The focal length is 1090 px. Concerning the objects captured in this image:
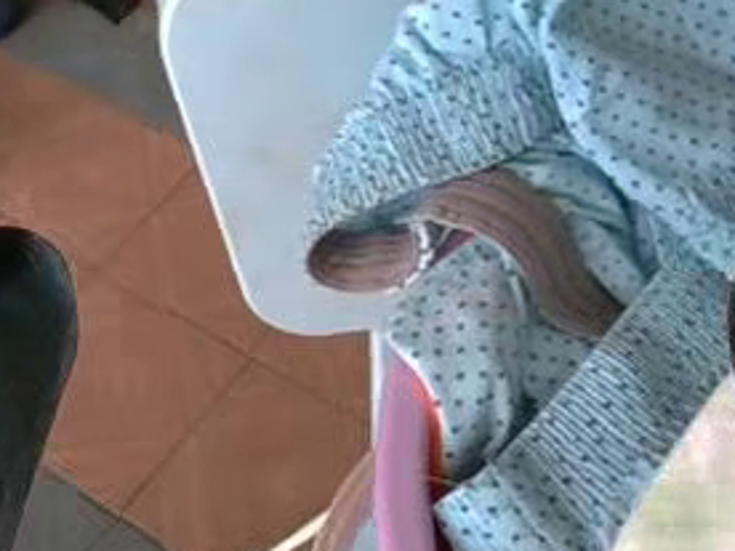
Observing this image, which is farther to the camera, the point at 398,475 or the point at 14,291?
the point at 398,475

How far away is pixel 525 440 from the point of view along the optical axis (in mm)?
282

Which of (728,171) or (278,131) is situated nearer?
(728,171)

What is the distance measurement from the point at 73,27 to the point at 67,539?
0.60 m

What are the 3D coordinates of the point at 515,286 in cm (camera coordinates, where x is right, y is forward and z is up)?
(4.1, 30.6, -0.3)

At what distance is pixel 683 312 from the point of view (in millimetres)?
317

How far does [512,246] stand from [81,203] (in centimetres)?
83.8

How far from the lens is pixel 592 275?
0.32m

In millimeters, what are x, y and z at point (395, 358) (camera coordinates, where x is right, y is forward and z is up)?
(8, 304, -23)

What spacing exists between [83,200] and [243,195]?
72.1 cm

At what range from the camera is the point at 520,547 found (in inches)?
10.59

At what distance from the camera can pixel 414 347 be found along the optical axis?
11.76 inches

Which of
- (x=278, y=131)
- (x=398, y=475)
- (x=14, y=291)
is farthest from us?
(x=278, y=131)

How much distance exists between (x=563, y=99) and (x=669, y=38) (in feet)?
0.15

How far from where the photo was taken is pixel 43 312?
0.10 m

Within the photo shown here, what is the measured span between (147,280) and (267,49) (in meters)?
0.70

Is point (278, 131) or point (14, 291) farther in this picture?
point (278, 131)

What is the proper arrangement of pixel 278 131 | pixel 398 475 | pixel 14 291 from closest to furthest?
1. pixel 14 291
2. pixel 398 475
3. pixel 278 131

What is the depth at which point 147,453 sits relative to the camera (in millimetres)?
945

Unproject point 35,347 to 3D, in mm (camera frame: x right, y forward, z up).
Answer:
(-29, 95, -6)

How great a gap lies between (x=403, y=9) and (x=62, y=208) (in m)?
0.79

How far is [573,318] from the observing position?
309 mm

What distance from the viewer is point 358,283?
1.103 ft
